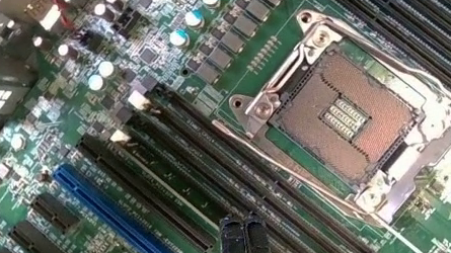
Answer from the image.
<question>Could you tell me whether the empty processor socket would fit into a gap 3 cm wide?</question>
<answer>nope</answer>
